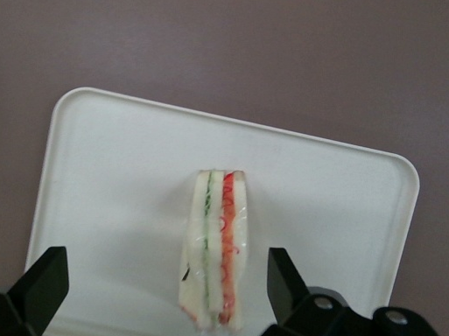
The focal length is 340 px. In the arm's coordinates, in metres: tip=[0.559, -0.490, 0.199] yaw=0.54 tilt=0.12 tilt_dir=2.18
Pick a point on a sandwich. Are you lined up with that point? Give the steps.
Sandwich: pixel (218, 267)
Spot straight below the gripper: (184, 184)
Gap right in the picture: about 0.030 m
Gap up in the picture: about -0.060 m
Picture right, in the arm's axes = (cos(yaw), sin(yaw)) = (cos(0.54), sin(0.54)) = (0.858, 0.514)
Picture up, in the arm's axes = (-sin(yaw), cos(yaw)) = (-0.514, 0.858)
Move = gap right * picture right + gap up * picture up = 0.030 * (0.858, 0.514) + (-0.060) * (-0.514, 0.858) = (0.057, -0.036) m
Goal = tip + move = (0.559, -0.490) + (0.057, -0.036) = (0.616, -0.526) m
Distance to move = sqrt(0.057^2 + (-0.036)^2) = 0.067 m
Lined up (within 0.02 m)? 0.067 >= 0.02, so no
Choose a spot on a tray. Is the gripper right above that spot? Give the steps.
Tray: pixel (115, 182)
Spot straight below the gripper: (184, 184)
Gap right in the picture: about -0.073 m
Gap up in the picture: about 0.003 m
Picture right, in the arm's axes = (cos(yaw), sin(yaw)) = (cos(0.54), sin(0.54)) = (0.858, 0.514)
Picture up, in the arm's axes = (-sin(yaw), cos(yaw)) = (-0.514, 0.858)
Move = gap right * picture right + gap up * picture up = -0.073 * (0.858, 0.514) + 0.003 * (-0.514, 0.858) = (-0.064, -0.035) m
Goal = tip + move = (0.559, -0.490) + (-0.064, -0.035) = (0.495, -0.525) m
Distance to move = sqrt((-0.064)^2 + (-0.035)^2) = 0.073 m
Lined up (within 0.02 m)? 0.073 >= 0.02, so no
